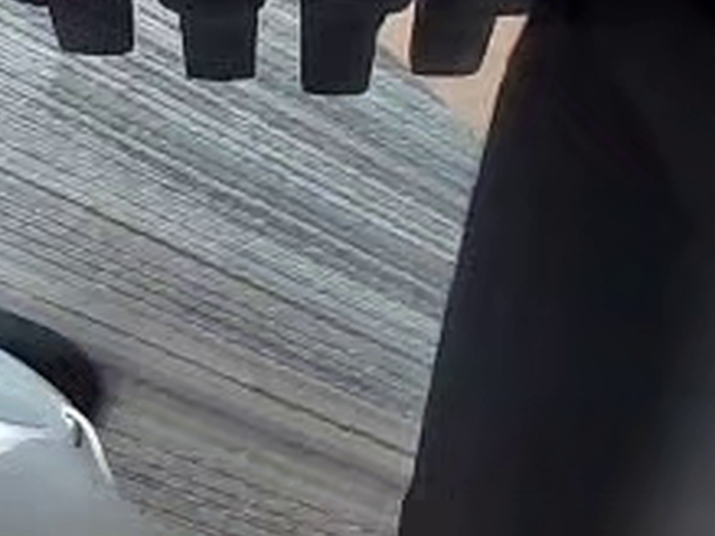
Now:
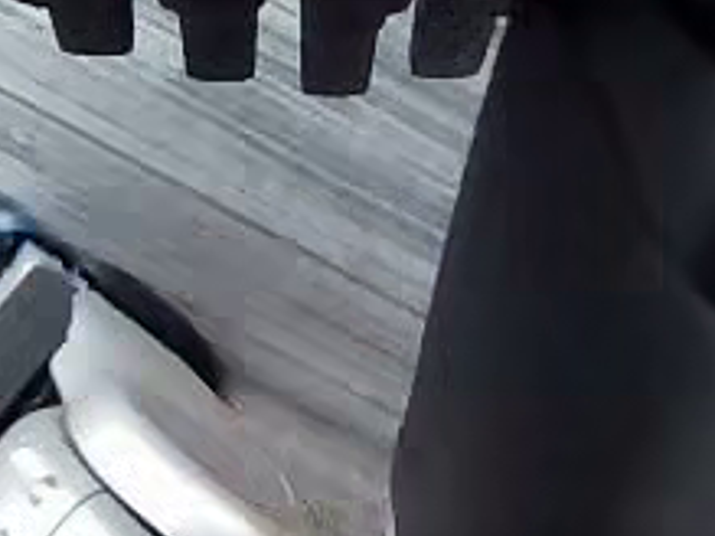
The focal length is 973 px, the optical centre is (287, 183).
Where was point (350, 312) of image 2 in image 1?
[234, 300]
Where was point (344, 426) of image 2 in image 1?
[233, 406]
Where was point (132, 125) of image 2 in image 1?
[11, 134]
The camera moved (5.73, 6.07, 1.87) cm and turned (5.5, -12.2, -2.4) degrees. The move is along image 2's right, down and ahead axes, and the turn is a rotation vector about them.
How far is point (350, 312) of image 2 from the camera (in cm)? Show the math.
Match in image 1: (234, 300)
Lens distortion: small
Corrected for the turn = (234, 300) rotated by (-5.5, 12.2, 2.4) degrees = (436, 400)
Parallax in y = 400 - 312 = 88 px
Pixels from centre = 400 - 183 = 217 px
Depth = (focal length * move down - pixels from centre * move ahead) / parallax = (973 * 6.07 - 217 * 1.87) / 88 = (5906.11 - 405.79) / 88 = 5500.32 / 88 = 62.5 cm
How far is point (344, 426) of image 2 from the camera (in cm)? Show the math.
Match in image 1: (233, 406)
Lens distortion: small
Corrected for the turn = (233, 406) rotated by (-5.5, 12.2, 2.4) degrees = (431, 512)
Parallax in x = 431 - 344 = 87 px
Pixels from centre = 431 - 287 = 144 px
Depth = (focal length * move right - pixels from centre * move ahead) / parallax = (973 * 5.73 - 144 * 1.87) / 87 = (5575.29 - 269.28) / 87 = 5306.01 / 87 = 61.0 cm
